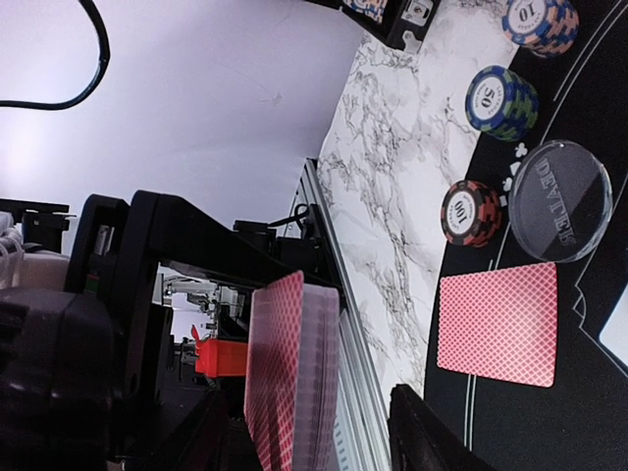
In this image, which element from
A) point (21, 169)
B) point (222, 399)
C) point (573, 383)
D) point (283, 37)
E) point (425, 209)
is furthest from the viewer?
point (21, 169)

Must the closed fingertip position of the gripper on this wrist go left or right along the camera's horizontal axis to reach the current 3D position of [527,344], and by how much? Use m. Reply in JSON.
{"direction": "right", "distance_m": 0.114}

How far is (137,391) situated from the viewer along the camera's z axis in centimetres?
10.7

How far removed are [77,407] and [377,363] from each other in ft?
0.995

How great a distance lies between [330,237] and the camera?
1.501ft

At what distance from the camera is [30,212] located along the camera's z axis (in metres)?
0.311

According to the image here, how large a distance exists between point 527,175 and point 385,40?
0.639 feet

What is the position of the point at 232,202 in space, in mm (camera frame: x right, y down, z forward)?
(-149, -61, 671)

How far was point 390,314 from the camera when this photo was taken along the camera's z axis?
28.9cm

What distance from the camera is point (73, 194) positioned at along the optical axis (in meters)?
0.599

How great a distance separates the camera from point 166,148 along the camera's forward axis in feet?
1.858

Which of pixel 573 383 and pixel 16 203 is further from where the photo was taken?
pixel 16 203

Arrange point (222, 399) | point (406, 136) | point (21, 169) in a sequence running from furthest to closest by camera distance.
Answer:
point (21, 169)
point (406, 136)
point (222, 399)

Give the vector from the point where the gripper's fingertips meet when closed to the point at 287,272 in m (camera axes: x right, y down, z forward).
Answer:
(-0.008, -0.037, 0.031)

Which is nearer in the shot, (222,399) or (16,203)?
(222,399)

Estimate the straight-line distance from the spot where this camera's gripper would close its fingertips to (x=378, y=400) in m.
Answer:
0.224

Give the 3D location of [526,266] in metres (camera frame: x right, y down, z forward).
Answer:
(0.118, 0.018, 0.154)

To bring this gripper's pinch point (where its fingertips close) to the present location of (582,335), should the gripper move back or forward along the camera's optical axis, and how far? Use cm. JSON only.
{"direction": "forward", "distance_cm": 2.1}

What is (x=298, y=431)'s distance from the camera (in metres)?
0.080

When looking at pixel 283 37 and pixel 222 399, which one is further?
pixel 283 37

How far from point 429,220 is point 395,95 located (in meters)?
0.146

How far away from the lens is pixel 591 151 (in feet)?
0.386

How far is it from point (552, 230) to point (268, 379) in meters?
0.143

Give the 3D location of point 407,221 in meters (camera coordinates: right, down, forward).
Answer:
(0.087, -0.010, 0.280)

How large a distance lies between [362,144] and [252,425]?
1.099 feet

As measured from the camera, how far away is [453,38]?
8.91 inches

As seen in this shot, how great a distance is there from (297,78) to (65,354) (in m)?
0.551
